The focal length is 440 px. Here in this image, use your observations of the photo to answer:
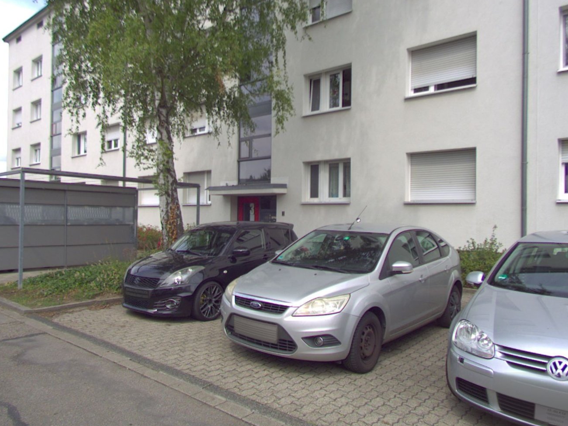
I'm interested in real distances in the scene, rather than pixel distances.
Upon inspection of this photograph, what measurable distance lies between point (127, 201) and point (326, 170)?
623 centimetres

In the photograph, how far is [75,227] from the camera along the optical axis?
11.6 meters

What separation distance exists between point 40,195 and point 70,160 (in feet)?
47.9

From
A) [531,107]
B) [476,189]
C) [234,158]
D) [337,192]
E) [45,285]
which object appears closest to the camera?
[45,285]

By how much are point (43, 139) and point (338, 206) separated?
21.8 metres

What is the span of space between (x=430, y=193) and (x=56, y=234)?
10.0 m

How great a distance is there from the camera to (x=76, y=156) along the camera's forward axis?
79.4ft

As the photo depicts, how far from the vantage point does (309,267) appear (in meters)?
5.17

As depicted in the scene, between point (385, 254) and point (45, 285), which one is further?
point (45, 285)

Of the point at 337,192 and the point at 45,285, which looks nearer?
the point at 45,285

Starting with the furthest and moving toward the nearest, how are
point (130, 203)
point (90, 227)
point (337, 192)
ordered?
point (337, 192), point (130, 203), point (90, 227)

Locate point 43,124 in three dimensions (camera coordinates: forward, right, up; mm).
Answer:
(26423, -15233, 5473)

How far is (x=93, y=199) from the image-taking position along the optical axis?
473 inches

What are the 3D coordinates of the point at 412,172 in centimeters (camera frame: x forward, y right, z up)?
(1209, 346, 106)

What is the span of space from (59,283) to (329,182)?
8515mm

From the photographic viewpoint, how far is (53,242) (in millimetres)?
11195

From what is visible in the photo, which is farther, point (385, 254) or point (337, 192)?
point (337, 192)

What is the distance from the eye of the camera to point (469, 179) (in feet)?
36.8

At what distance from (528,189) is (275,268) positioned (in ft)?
24.2

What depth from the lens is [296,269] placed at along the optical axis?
5180 millimetres

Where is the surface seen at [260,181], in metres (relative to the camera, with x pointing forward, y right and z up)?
(17.47, -0.98, 1.25)

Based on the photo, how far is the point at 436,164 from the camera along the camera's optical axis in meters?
11.7

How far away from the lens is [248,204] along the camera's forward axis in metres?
16.8
